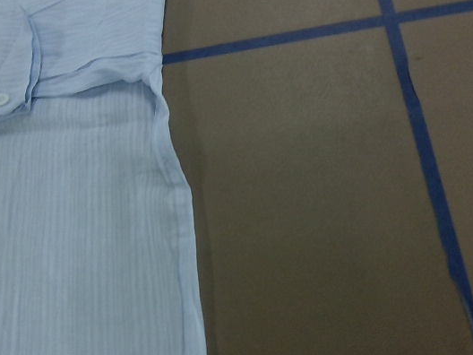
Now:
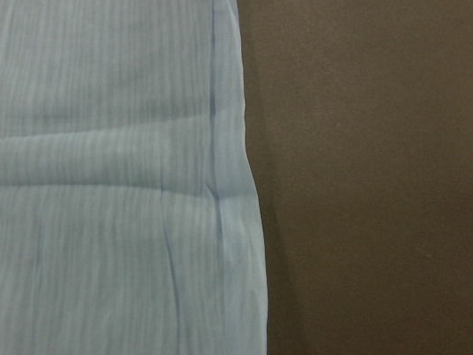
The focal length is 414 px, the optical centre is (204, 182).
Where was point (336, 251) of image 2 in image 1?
out of view
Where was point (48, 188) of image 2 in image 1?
out of view
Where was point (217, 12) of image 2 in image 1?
[186, 308]
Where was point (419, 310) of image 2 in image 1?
out of view
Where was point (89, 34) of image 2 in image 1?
[82, 328]
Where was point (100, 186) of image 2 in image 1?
out of view
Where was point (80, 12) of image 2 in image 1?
[73, 302]
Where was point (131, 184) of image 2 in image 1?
out of view
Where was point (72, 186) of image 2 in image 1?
out of view
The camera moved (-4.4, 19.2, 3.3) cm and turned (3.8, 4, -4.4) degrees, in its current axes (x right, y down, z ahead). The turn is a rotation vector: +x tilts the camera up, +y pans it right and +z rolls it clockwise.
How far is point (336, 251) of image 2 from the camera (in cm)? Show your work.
Same point in image 1: out of view, so can't triangulate
Estimated depth ~ 17.5 cm
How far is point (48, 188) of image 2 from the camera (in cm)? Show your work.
Same point in image 1: out of view, so can't triangulate
Estimated depth ~ 19.8 cm
